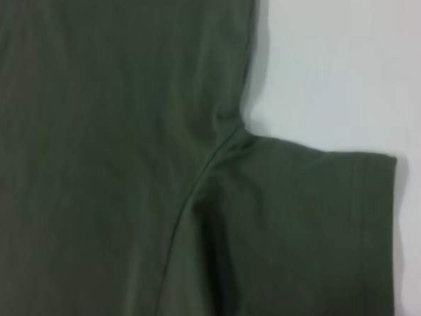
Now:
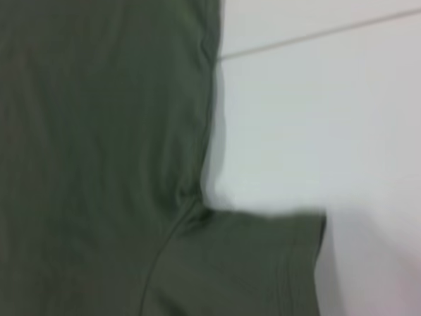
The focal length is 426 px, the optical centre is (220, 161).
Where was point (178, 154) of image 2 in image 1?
[214, 72]
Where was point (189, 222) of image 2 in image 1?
[229, 148]
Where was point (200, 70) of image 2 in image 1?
out of view
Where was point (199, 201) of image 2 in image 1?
[241, 127]
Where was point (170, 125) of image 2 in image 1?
[204, 40]
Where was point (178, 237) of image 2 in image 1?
[217, 165]
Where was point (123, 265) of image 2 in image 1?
[154, 197]
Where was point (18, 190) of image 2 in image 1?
[37, 118]
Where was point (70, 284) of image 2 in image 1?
[96, 218]
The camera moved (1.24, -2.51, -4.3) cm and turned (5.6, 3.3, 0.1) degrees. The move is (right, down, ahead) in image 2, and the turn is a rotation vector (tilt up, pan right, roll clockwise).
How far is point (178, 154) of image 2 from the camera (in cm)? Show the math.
Match in image 1: (214, 72)
Lens distortion: small
Without the rotation = (214, 72) rotated by (-5.6, -3.3, -0.1) degrees = (190, 115)
Disparity in y = 115 - 154 = -39 px
Pixels from centre = 115 - 161 = -46 px
Depth = (focal length · move down - pixels from centre · move ahead) / disparity = (426 · (-2.51) - (-46) · (-4.3)) / (-39) = (-1069.26 - 197.8) / (-39) = -1267.06 / (-39) = 32.5 cm
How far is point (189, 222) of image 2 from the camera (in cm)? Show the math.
Match in image 1: (229, 148)
Lens distortion: small
Without the rotation = (229, 148) rotated by (-5.6, -3.3, -0.1) degrees = (204, 190)
Disparity in y = 190 - 222 = -32 px
Pixels from centre = 190 - 161 = 29 px
Depth = (focal length · move down - pixels from centre · move ahead) / disparity = (426 · (-2.51) - 29 · (-4.3)) / (-32) = (-1069.26 - (-124.7)) / (-32) = -944.56 / (-32) = 29.5 cm
